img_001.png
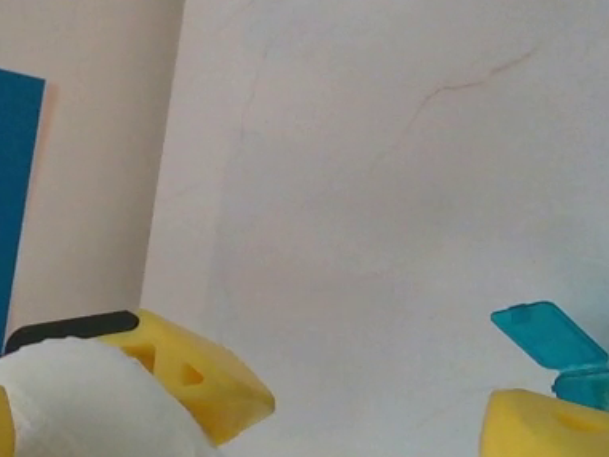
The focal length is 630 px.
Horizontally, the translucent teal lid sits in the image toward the right.
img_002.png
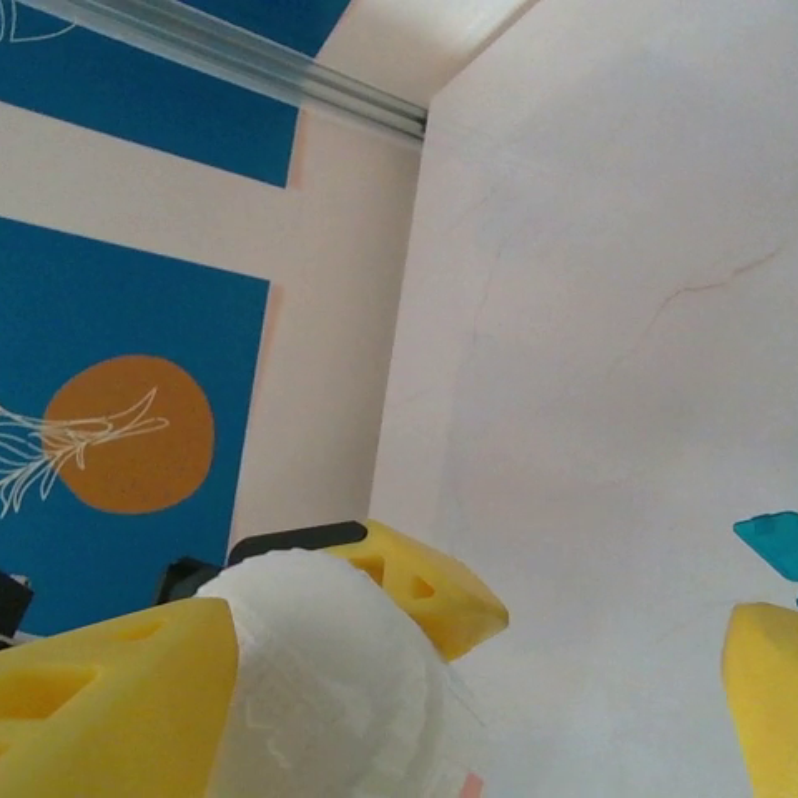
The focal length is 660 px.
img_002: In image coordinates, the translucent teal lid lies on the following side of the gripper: right.
